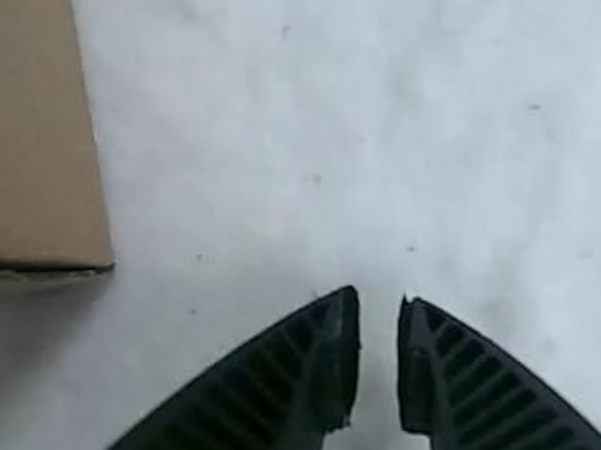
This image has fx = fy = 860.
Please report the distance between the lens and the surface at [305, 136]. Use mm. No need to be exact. That's 176mm.
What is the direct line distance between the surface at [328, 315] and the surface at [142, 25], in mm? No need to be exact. Around 84mm.
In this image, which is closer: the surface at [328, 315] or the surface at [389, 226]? It looks like the surface at [328, 315] is nearer.
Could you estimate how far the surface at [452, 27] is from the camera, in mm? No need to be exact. Approximately 174mm.
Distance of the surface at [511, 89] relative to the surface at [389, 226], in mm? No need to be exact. Close to 38mm.
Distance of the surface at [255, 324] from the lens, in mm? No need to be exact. I'd say 173mm.
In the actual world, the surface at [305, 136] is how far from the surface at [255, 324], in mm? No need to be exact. Straight line: 39mm.
